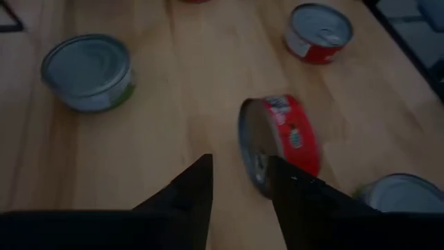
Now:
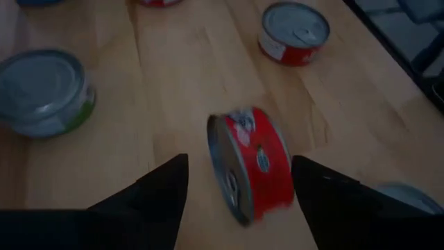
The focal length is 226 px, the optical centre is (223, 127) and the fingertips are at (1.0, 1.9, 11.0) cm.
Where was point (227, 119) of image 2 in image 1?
[263, 102]
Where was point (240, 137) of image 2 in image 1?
[277, 117]
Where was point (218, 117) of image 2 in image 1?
[255, 100]
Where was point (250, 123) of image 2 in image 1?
[284, 106]
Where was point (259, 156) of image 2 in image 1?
[292, 134]
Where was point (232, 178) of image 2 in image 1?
[261, 157]
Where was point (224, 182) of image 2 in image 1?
[252, 162]
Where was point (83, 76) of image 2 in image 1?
[129, 61]
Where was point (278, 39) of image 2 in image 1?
[304, 37]
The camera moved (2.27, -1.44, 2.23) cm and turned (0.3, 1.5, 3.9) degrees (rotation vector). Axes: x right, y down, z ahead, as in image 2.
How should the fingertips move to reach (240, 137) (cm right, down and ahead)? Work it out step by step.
In image 1: (277, 117)
Lens distortion: small
Without the rotation = (277, 117) rotated by (-0.3, -1.5, -3.9) degrees = (270, 115)
Parallax in x = 270 - 240 = 30 px
Pixels from centre = 270 - 223 = 47 px
Depth = (focal length * move right - pixels from centre * move ahead) / parallax = (226 * 2.27 - 47 * 2.23) / 30 = (513.02 - 104.81) / 30 = 408.21 / 30 = 13.6 cm
Right of the camera = (x - centre x) * depth / focal length = (240 - 223) * 13.6 / 226 = 1.0 cm
Down from the camera = (y - centre y) * depth / focal length = (137 - 127) * 13.6 / 226 = 0.6 cm
Offset = (right, down, depth) - fingertips = (1.0, 0.6, 13.6) - (1.0, 1.9, 11.0) = (0.0, -1.3, 2.6) cm
Between the fingers? no
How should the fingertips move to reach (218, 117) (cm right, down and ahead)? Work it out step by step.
In image 1: (255, 100)
Lens distortion: small
Without the rotation = (255, 100) rotated by (-0.3, -1.5, -3.9) degrees = (247, 99)
Parallax in x = 247 - 218 = 29 px
Pixels from centre = 247 - 223 = 24 px
Depth = (focal length * move right - pixels from centre * move ahead) / parallax = (226 * 2.27 - 24 * 2.23) / 29 = (513.02 - 53.52) / 29 = 459.5 / 29 = 15.8 cm
Right of the camera = (x - centre x) * depth / focal length = (218 - 223) * 15.8 / 226 = -0.3 cm
Down from the camera = (y - centre y) * depth / focal length = (117 - 127) * 15.8 / 226 = -0.7 cm
Offset = (right, down, depth) - fingertips = (-0.3, -0.7, 15.8) - (1.0, 1.9, 11.0) = (-1.3, -2.6, 4.8) cm
Between the fingers? no
